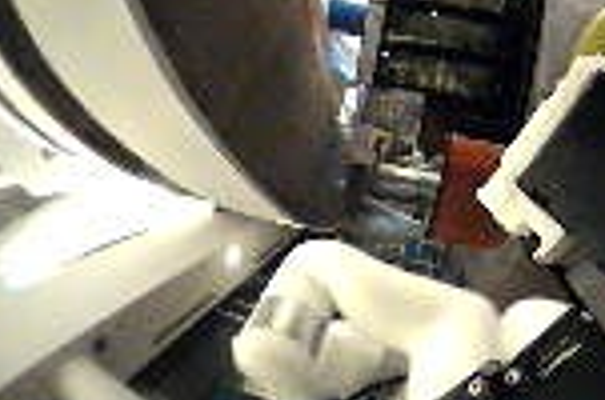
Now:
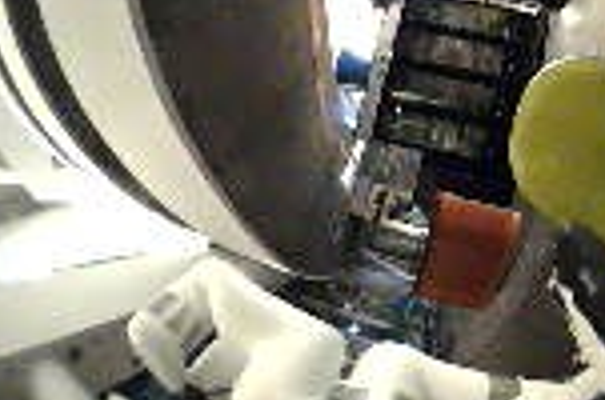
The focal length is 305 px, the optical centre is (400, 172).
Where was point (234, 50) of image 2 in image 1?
[226, 1]
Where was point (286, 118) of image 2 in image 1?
[284, 69]
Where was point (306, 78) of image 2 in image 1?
[300, 26]
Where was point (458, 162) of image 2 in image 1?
[462, 102]
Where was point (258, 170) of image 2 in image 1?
[261, 127]
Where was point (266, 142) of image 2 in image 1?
[266, 96]
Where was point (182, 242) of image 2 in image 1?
[185, 210]
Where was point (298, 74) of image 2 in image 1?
[292, 23]
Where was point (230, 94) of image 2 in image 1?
[226, 49]
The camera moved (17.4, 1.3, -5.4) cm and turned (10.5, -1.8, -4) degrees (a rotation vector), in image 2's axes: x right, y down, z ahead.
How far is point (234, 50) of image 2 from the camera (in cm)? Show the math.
Match in image 1: (226, 1)
Lens distortion: too large to triangulate
Depth by eye ≈ 186.7 cm
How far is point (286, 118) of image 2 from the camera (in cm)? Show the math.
Match in image 1: (284, 69)
Lens distortion: too large to triangulate
Depth by eye ≈ 277.1 cm
